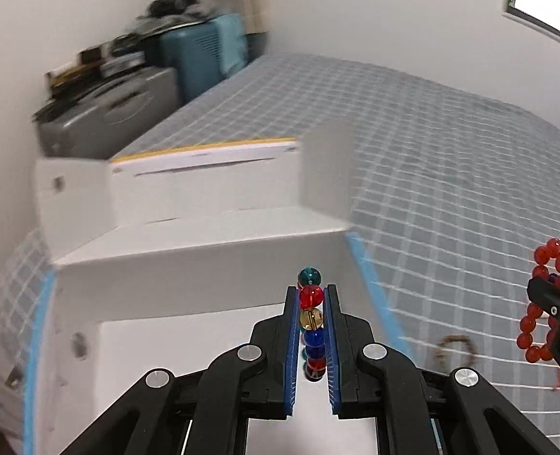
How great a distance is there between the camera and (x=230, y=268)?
1.010ft

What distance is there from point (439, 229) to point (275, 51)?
110.8cm

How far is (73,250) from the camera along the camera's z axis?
309mm

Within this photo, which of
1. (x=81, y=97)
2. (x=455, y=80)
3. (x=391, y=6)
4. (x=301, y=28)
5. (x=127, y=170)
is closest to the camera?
(x=127, y=170)

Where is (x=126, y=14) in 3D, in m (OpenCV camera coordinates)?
(-0.582, -0.763, 0.759)

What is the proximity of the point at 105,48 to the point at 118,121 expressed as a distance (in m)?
0.264

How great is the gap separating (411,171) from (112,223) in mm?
620

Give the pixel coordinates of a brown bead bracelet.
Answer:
(455,344)

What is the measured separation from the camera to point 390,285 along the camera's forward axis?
15.20 inches

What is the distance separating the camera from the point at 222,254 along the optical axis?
0.958 ft

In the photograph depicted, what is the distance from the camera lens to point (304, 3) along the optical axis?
959 millimetres

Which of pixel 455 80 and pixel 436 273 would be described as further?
pixel 455 80

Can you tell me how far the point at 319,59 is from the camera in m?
1.057

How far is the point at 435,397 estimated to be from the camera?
6.0cm

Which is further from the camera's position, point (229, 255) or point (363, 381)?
point (229, 255)

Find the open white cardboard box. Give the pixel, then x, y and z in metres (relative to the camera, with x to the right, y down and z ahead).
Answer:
(197, 266), at (-0.086, 0.040, 0.297)

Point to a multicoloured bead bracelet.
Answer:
(310, 295)

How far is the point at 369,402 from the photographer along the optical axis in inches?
2.41

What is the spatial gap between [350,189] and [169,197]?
32.3cm

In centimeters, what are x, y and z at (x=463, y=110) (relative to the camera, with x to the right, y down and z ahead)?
(63.5, -41.6, 83.3)
